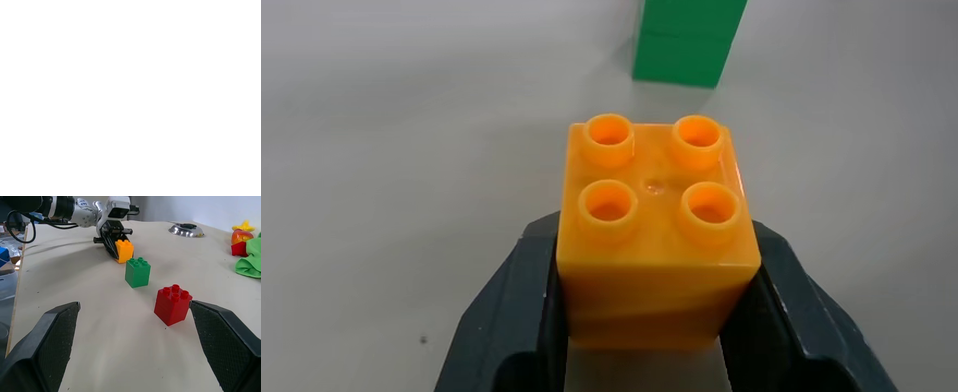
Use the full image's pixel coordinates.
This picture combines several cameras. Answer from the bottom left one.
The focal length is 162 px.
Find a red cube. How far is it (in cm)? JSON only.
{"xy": [172, 304], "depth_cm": 19.0}
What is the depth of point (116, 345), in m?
0.176
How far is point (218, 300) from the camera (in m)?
0.261
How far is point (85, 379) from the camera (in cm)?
14.3
